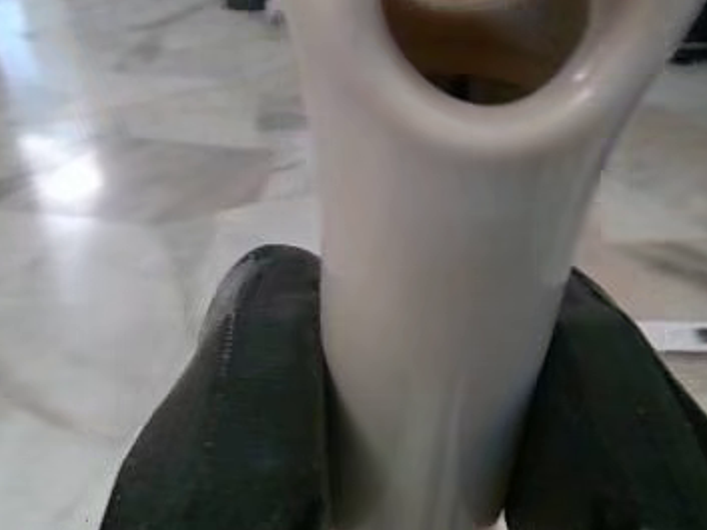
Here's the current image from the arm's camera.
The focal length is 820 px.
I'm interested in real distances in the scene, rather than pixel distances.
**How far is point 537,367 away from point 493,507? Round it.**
Approx. 2 cm

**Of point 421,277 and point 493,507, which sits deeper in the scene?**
Point 493,507

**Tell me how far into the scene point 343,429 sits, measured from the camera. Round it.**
Approx. 7 cm

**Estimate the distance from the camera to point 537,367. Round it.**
Approx. 7 cm

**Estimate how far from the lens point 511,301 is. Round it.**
Approx. 6 cm

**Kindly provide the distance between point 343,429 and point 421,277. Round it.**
Approx. 2 cm

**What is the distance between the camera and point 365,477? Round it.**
Approx. 8 cm

